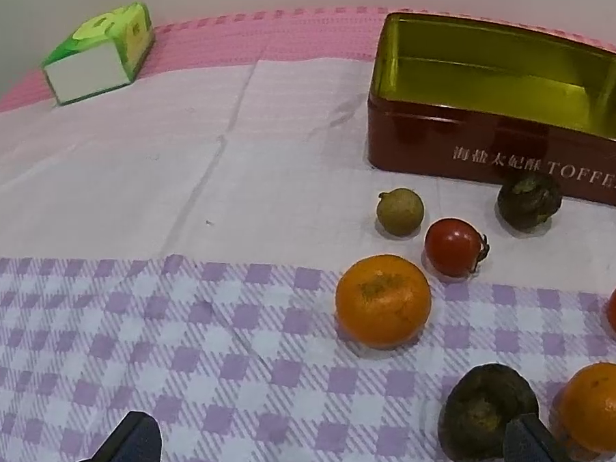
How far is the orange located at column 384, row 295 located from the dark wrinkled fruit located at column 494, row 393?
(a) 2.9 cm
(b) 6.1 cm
(b) 6.1 cm
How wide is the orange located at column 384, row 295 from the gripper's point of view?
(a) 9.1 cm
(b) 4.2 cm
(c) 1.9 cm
(b) 4.2 cm
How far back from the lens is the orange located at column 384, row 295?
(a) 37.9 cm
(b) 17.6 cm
(b) 17.6 cm
